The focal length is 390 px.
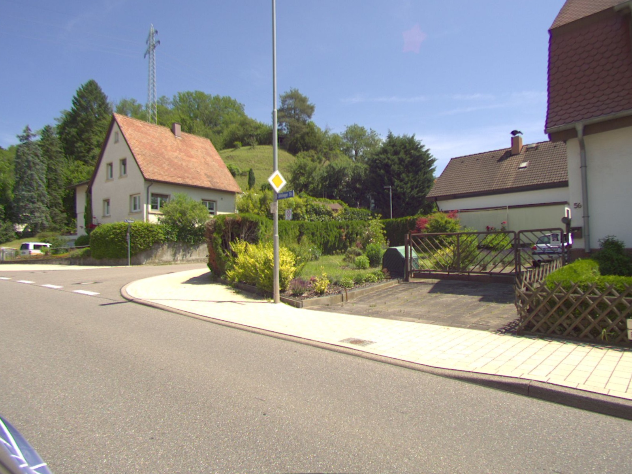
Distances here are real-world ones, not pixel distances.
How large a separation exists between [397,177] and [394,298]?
33.0 meters

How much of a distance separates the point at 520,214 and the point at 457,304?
1735 cm

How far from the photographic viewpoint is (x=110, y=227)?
83.5ft

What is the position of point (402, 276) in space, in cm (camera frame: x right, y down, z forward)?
(274, 121, 1249)

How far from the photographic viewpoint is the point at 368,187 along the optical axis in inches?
1735

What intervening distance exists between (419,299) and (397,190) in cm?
3230

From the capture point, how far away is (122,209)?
97.8 ft

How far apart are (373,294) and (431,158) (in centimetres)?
3533

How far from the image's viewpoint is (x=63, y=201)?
5003 cm

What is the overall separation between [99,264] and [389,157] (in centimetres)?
2855

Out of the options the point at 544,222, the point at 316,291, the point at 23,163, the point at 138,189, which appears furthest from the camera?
the point at 23,163

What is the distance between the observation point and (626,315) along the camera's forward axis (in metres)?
5.09

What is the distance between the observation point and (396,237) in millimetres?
27172

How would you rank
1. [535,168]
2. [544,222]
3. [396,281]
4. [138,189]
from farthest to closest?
1. [138,189]
2. [535,168]
3. [544,222]
4. [396,281]

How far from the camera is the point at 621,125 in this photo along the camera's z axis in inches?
328

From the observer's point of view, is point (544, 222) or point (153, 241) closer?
point (544, 222)

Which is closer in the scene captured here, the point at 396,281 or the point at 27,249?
the point at 396,281

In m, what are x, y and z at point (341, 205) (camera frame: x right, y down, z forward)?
(2.51, -3.06, 39.28)

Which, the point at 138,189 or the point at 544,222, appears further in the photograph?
the point at 138,189

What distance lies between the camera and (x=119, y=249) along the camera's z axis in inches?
997

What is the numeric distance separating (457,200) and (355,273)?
18260mm

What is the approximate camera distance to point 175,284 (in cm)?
1378

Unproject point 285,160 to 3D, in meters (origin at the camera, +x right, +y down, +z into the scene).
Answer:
(-5.08, -12.42, 65.42)
